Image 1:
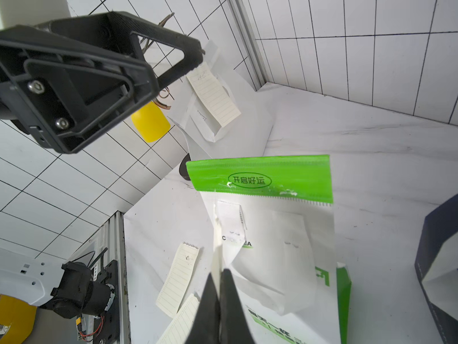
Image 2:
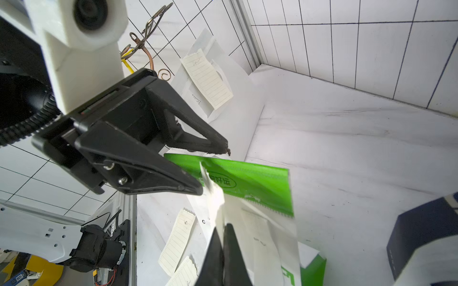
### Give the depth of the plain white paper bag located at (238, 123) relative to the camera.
About 416 mm from the camera.

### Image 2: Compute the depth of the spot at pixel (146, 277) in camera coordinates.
Maybe 398 mm.

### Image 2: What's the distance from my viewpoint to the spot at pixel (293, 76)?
Estimated at 517 mm.

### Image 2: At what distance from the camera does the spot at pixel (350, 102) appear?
Looks like 365 mm.

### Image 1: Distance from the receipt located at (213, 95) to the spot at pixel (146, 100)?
Just about 320 mm.

